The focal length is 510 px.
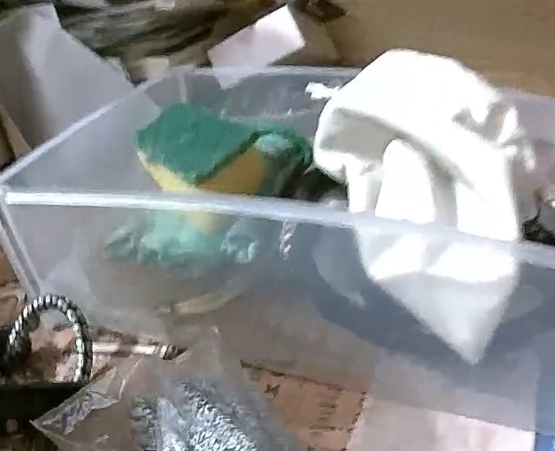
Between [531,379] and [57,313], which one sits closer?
[531,379]

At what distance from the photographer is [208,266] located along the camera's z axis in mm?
166

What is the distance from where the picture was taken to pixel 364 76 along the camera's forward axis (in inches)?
7.59

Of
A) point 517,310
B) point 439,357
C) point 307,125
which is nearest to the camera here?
point 517,310

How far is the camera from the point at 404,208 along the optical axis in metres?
0.164

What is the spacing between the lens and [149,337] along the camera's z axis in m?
0.208

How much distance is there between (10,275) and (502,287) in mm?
266

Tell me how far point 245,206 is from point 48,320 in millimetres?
136

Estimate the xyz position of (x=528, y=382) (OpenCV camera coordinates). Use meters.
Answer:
(0.080, 0.045, 0.141)

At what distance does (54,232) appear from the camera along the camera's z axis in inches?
7.22

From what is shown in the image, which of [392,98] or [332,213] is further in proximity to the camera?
[392,98]

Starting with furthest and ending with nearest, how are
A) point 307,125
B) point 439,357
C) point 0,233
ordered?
1. point 307,125
2. point 0,233
3. point 439,357

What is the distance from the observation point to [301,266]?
0.150 metres

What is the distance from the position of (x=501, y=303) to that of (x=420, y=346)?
3.2 cm

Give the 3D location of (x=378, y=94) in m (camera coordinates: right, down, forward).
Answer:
(0.037, -0.050, 0.183)

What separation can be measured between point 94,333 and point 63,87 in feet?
0.660

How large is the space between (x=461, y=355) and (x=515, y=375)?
19 mm

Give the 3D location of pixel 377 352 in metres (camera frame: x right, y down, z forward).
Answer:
(0.033, 0.041, 0.160)

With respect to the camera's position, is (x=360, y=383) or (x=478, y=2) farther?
(x=478, y=2)

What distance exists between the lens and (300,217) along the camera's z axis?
0.140 m

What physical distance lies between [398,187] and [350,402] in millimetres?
77

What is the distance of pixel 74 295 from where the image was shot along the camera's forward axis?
207 mm

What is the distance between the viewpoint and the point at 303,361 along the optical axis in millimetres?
178
